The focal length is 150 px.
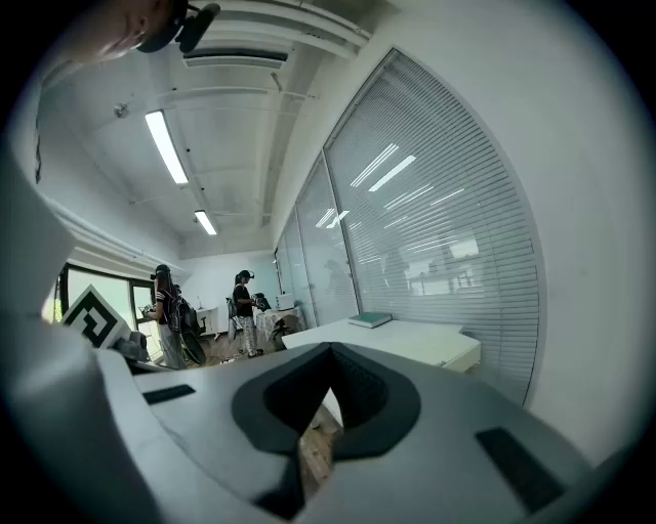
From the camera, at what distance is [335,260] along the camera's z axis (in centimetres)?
140.7

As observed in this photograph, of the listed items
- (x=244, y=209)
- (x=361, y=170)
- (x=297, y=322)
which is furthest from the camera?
(x=244, y=209)

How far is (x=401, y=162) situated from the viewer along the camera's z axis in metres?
0.68

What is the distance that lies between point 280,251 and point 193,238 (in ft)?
9.89

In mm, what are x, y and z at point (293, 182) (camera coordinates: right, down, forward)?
(-567, -1247, 2197)

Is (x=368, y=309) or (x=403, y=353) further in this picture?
(x=368, y=309)

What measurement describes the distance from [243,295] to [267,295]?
2.04m

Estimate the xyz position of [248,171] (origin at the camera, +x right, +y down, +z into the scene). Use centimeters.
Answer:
(-166.9, -188.0, 267.3)

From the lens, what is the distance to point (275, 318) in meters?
2.30

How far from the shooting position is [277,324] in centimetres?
295.1

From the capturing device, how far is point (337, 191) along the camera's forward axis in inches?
49.09

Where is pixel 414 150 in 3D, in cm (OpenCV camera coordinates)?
(40.7, -54.6, 59.9)

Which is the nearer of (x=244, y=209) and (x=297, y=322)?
(x=297, y=322)

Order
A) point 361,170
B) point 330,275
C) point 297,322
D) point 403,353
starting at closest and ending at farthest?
1. point 403,353
2. point 361,170
3. point 330,275
4. point 297,322

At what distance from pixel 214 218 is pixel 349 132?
14.308 ft

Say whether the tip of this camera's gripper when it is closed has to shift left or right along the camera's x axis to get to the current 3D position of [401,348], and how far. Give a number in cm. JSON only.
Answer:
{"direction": "right", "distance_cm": 21.3}

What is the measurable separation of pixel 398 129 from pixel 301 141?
163.5cm

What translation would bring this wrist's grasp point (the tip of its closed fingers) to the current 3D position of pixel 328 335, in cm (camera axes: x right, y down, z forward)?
(-0.4, 35.3, 72.1)

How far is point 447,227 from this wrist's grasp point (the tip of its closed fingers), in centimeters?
69.2

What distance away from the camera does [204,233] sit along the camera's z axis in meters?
4.02

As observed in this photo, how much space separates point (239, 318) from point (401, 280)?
2597mm

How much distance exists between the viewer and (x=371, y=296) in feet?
3.39

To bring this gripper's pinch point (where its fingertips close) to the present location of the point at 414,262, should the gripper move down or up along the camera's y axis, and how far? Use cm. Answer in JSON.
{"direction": "up", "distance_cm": 5.7}

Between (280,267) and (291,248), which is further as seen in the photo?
(280,267)

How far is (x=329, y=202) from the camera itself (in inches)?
54.13

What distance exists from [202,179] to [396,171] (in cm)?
361.4

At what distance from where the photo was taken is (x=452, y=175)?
1.565 ft
